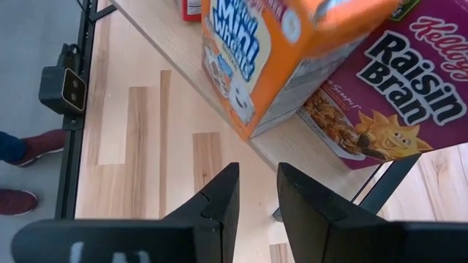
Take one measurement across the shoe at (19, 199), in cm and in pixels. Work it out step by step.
Physical size ≈ 9.3 cm
Edges: (19, 191), (19, 215)
Size in pixels = 215 - 191 = 24 px
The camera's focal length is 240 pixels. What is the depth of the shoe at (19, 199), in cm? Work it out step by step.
Depth = focal length × physical size / size in pixels = 240 × 9.3 / 24 = 93.0 cm
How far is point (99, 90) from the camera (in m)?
0.326
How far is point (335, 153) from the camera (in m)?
0.184
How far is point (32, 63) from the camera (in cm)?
111.8
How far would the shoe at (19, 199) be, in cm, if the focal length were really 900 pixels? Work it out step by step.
Depth = focal length × physical size / size in pixels = 900 × 9.3 / 24 = 348.8 cm
